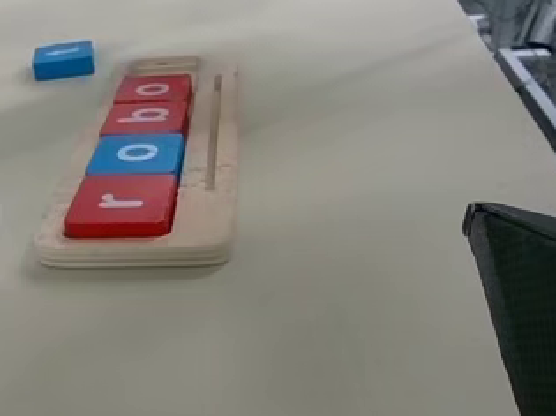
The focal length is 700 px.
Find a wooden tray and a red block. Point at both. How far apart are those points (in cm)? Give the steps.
Wooden tray: at (202, 238), depth ≈ 22.4 cm
Red block: at (115, 207), depth ≈ 23.2 cm
Gap across the image ≈ 3.0 cm
Depth gap = 23.2 - 22.4 = 0.8 cm
Total distance = √(gap across the image² + depth gap²) = √(3.0² + 0.8²) = 3.1 cm
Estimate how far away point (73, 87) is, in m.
0.372
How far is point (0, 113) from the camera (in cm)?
35.1
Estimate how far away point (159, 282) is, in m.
0.222
